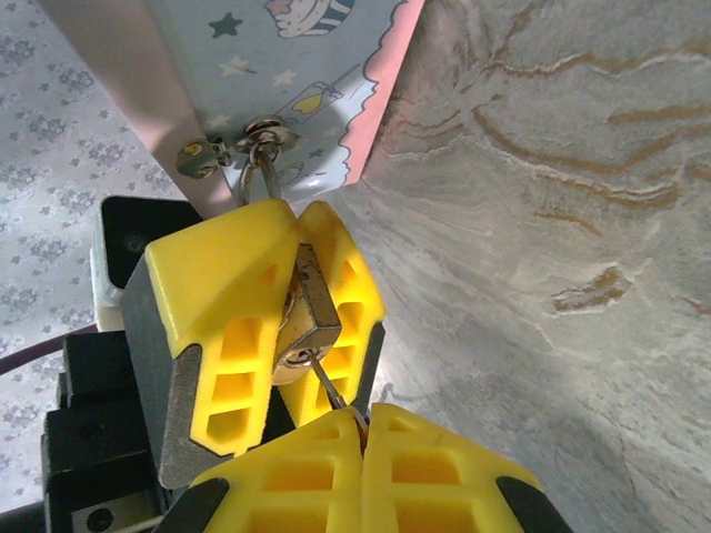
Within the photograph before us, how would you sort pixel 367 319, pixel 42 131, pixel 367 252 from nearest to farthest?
pixel 367 319, pixel 367 252, pixel 42 131

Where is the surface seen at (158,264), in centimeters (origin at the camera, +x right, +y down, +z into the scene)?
(-4.6, -0.1, 10.1)

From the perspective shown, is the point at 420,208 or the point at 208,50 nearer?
the point at 208,50

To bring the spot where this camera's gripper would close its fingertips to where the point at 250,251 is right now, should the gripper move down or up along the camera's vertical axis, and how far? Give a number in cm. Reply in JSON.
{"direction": "up", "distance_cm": 3.9}

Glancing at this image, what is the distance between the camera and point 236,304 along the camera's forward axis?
0.314ft

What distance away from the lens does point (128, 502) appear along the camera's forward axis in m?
0.121

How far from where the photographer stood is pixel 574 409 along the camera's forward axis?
10.8cm

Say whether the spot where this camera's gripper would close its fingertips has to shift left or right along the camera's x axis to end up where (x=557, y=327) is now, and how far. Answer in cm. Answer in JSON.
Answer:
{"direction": "right", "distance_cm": 4.7}

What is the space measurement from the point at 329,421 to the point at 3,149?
79.3 cm

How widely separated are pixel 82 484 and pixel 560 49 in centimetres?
15.6

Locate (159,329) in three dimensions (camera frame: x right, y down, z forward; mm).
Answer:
(-45, 14, 98)

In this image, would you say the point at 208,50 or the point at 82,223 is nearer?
the point at 208,50

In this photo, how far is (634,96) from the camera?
0.065m

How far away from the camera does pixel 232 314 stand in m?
0.096

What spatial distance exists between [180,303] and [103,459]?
63 millimetres

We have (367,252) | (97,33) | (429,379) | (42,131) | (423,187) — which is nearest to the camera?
(97,33)

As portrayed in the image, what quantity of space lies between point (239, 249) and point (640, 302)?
8.1 centimetres

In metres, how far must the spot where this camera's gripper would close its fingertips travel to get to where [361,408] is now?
0.044

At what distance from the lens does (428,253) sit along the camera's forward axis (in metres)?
0.164

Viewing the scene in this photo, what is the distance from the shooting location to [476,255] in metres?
0.129

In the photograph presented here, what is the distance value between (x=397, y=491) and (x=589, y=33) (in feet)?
0.248

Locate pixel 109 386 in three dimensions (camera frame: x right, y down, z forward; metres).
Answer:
(-0.077, 0.037, 0.133)

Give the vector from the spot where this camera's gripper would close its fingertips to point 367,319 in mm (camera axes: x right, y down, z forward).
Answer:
(2, -21, 31)

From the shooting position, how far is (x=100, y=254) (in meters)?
0.168

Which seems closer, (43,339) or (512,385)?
(512,385)

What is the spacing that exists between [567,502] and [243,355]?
0.343 ft

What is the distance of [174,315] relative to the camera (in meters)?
0.092
